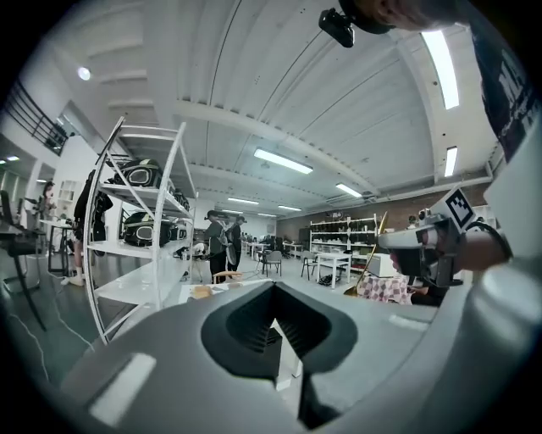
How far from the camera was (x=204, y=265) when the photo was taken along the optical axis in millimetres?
3757

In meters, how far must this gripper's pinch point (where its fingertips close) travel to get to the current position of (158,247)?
0.894

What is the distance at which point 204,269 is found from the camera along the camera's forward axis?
132.10 inches

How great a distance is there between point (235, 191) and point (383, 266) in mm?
4834

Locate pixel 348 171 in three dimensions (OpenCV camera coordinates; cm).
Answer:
(181.9, -110.6, 268.9)

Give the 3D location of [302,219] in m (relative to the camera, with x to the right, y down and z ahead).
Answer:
(1.321, 0.083, 5.411)

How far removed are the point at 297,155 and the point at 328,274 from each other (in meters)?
3.561

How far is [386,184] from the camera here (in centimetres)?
318.6

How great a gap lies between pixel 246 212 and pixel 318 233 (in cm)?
309.5

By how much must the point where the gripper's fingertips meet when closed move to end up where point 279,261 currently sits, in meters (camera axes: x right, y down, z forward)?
(0.220, 1.207, 3.482)

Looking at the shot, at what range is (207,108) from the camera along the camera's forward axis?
1320 millimetres

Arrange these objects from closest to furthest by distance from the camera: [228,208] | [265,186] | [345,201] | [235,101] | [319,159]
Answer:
[235,101] < [319,159] < [265,186] < [345,201] < [228,208]

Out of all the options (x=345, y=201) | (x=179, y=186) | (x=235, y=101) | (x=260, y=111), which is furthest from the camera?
(x=345, y=201)

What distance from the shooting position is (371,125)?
1427 millimetres

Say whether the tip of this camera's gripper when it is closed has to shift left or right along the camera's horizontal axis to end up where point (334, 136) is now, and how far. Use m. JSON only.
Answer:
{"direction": "right", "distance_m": 1.043}

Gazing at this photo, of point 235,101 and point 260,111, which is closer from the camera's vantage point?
point 235,101

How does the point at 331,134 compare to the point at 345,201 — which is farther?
the point at 345,201

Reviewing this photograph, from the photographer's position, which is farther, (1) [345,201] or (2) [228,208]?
(2) [228,208]

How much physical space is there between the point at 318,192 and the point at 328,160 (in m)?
2.290

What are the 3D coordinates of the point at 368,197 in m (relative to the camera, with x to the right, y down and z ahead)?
(3.295, -0.687, 3.735)

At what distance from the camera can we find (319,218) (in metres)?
5.251

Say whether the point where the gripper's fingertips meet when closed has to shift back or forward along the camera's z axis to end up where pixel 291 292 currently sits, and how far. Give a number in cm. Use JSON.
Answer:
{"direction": "back", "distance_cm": 2.3}

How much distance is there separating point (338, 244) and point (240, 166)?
13.769 feet

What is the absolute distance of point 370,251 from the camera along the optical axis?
350.0 cm

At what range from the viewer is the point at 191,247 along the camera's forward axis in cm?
223.0

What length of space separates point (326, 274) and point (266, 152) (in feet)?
12.523

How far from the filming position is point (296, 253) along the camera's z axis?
5357mm
